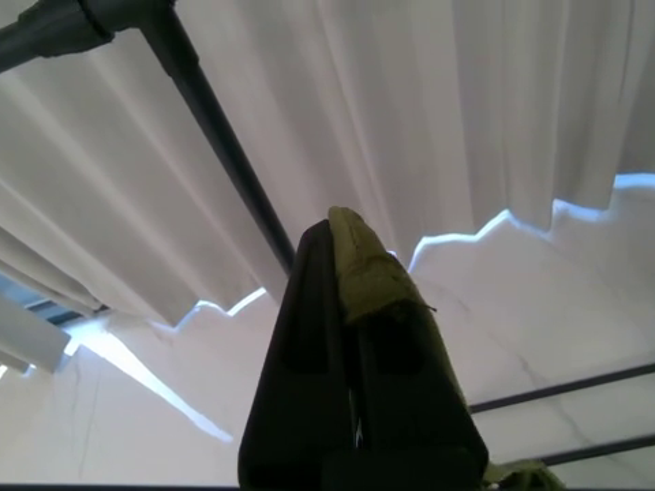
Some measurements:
A string stretched from the spot at pixel (190, 143) to the spot at pixel (553, 268) would measure one hundred three centimetres.
Of the spot at pixel (325, 83) and the spot at pixel (553, 268), the camera is closer to the spot at pixel (325, 83).
Between the spot at pixel (526, 90) and the spot at pixel (621, 205), the lens is nearest to the spot at pixel (526, 90).
The z-distance from the camera to the spot at pixel (190, 143) is one hundred centimetres.
The spot at pixel (213, 242) sits one hundred twenty-eight centimetres from the camera.
The spot at pixel (89, 225) sits one hundred fifteen centimetres from the camera.
